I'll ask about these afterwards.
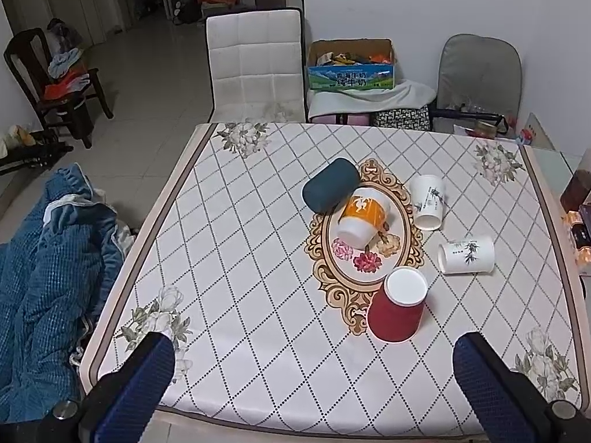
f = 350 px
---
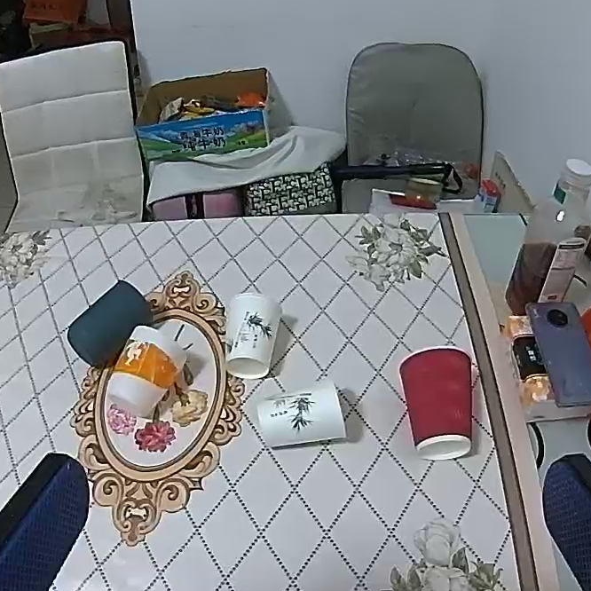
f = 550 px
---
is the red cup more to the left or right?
Right.
